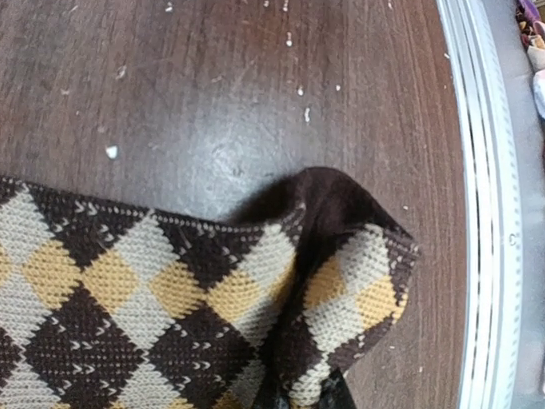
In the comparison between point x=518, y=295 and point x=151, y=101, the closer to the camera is point x=151, y=101.
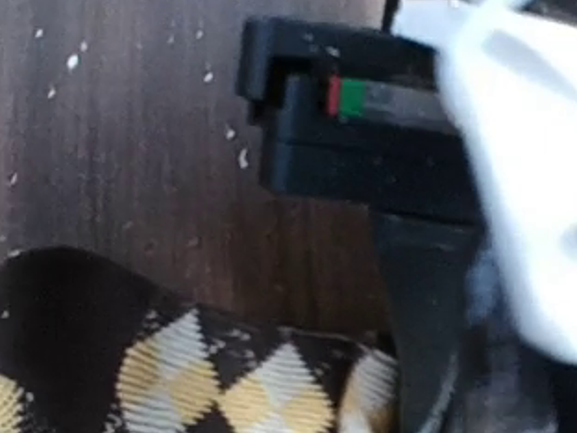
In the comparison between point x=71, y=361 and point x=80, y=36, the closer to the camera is point x=71, y=361.
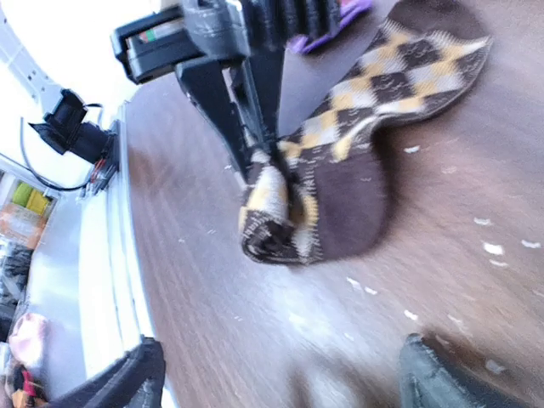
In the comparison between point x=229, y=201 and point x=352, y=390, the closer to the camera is point x=352, y=390.
